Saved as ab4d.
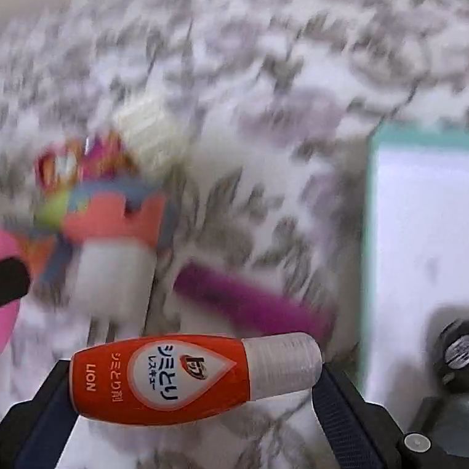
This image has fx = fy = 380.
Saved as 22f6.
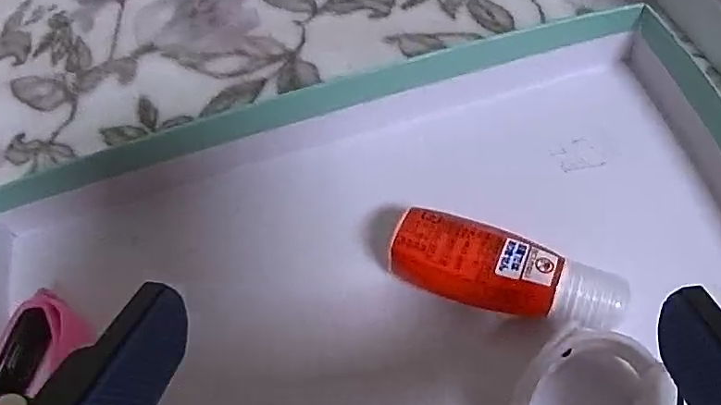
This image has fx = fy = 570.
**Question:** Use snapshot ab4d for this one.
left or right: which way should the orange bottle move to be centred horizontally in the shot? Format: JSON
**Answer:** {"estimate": "right"}

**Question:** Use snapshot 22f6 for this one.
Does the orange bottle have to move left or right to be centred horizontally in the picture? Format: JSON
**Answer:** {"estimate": "left"}

